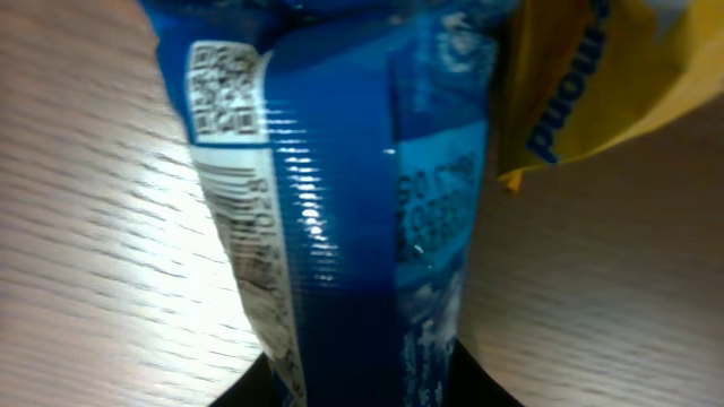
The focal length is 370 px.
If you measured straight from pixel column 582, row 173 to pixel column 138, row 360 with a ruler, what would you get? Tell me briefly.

Estimated: 5.1 inches.

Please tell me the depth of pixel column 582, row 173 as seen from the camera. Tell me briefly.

3.4 inches from the camera.

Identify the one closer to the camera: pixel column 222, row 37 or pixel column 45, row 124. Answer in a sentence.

The closer one is pixel column 222, row 37.

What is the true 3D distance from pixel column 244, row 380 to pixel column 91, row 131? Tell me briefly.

Estimated: 2.5 inches.

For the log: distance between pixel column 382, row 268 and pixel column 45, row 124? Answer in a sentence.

They're about 3.2 inches apart.

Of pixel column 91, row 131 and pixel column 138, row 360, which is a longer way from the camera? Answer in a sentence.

Pixel column 138, row 360 is further away.

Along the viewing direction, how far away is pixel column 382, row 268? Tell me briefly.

Approximately 2.2 inches.

